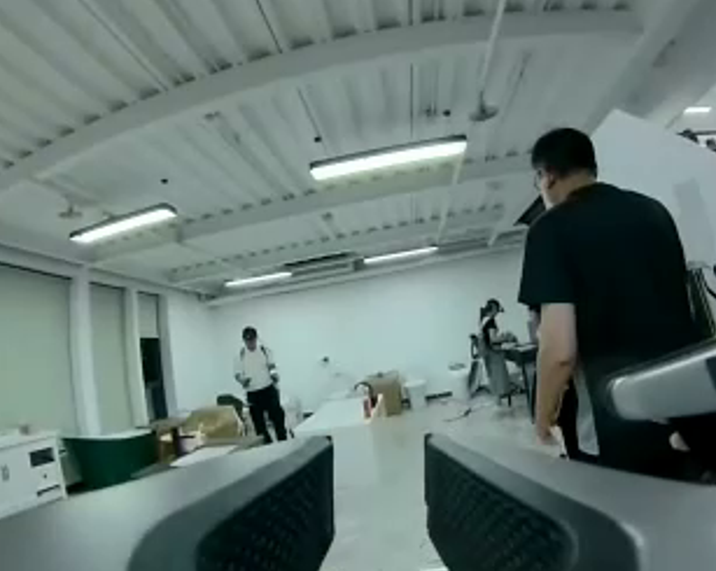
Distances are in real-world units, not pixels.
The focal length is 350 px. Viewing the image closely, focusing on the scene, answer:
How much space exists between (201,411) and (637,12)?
6.363 metres

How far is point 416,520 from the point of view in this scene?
2.195 m

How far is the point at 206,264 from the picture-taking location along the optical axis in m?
4.891

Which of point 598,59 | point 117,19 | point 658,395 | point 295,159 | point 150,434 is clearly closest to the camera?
point 658,395

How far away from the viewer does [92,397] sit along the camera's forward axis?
3.858 meters

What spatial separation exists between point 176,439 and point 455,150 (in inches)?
110.24

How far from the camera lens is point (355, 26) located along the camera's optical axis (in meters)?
1.642

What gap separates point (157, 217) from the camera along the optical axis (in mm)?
2793

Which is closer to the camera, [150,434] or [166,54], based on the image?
[166,54]

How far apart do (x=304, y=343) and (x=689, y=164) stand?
6.123 metres

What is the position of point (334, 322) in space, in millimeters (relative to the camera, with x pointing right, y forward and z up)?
(-362, 5389, -576)

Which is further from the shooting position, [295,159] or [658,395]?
[295,159]

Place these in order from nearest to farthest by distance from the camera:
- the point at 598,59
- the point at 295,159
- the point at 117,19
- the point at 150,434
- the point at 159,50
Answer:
the point at 117,19 < the point at 159,50 < the point at 598,59 < the point at 295,159 < the point at 150,434

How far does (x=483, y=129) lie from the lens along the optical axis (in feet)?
9.411

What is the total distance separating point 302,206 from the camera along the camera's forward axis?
368.7cm

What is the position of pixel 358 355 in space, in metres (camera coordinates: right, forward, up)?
(-0.006, 5.270, -1.063)

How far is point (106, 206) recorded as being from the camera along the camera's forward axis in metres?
3.030

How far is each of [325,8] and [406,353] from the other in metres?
4.490

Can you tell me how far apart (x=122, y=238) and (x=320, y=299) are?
2.909 metres

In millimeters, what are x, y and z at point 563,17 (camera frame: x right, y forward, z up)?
(1163, 1519, 1553)

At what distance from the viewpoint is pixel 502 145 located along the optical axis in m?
3.183

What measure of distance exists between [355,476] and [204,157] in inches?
121.70

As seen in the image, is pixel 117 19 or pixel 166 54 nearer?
pixel 117 19
